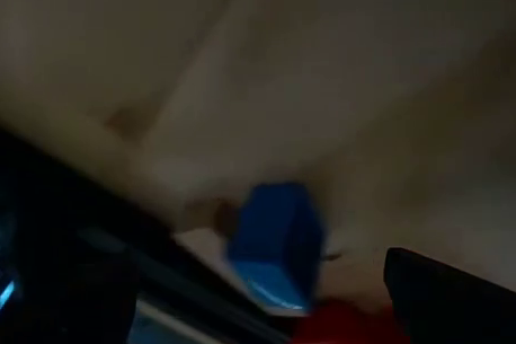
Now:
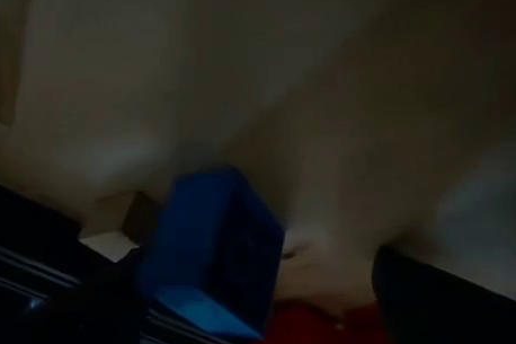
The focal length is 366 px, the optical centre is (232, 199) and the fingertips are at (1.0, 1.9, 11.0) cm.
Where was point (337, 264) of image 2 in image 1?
[372, 267]
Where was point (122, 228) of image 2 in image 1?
[212, 226]
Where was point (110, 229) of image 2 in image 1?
[203, 226]
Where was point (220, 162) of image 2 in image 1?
[290, 183]
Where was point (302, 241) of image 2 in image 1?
[345, 247]
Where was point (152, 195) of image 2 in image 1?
[232, 204]
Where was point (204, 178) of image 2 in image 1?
[278, 193]
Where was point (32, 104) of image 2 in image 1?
[163, 135]
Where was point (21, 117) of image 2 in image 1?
[151, 144]
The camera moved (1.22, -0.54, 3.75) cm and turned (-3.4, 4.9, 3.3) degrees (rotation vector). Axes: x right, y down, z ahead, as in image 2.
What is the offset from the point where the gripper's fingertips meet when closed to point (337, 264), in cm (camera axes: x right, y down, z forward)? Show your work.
Match in image 1: (372, 267)
Lens distortion: small
With the camera's turn undone = (372, 267) rotated by (3.4, -4.9, -3.3) degrees = (339, 236)
Disparity in y = 236 − 264 = -28 px
Pixels from centre = 236 − 199 = 37 px
Depth = (focal length × move down − pixels from centre × move ahead) ÷ disparity = (366 × (-0.54) − 37 × 3.75) ÷ (-28) = (-197.64 − 138.75) ÷ (-28) = -336.39 ÷ (-28) = 12.0 cm
Right of the camera = (x − centre x) × depth ÷ focal length = (337 − 232) × 12.0 ÷ 366 = 3.4 cm
Down from the camera = (y − centre y) × depth ÷ focal length = (264 − 199) × 12.0 ÷ 366 = 2.1 cm
Offset = (right, down, depth) − fingertips = (3.4, 2.1, 12.0) − (1.0, 1.9, 11.0) = (2.4, 0.2, 1.0) cm
Between the fingers? maybe
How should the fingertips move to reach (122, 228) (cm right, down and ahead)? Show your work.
Match in image 1: (212, 226)
Lens distortion: small
With the camera's turn undone = (212, 226) rotated by (3.4, -4.9, -3.3) degrees = (181, 206)
Disparity in x = 181 − 122 = 59 px
Pixels from centre = 181 − 232 = -51 px
Depth = (focal length × move right − pixels from centre × move ahead) ÷ disparity = (366 × 1.22 − (-51) × 3.75) ÷ 59 = (446.52 − (-191.25)) ÷ 59 = 637.77 ÷ 59 = 10.8 cm
Right of the camera = (x − centre x) × depth ÷ focal length = (122 − 232) × 10.8 ÷ 366 = -3.2 cm
Down from the camera = (y − centre y) × depth ÷ focal length = (228 − 199) × 10.8 ÷ 366 = 0.9 cm
Offset = (right, down, depth) − fingertips = (-3.2, 0.9, 10.8) − (1.0, 1.9, 11.0) = (-4.2, -1.0, -0.2) cm
Between the fingers? maybe
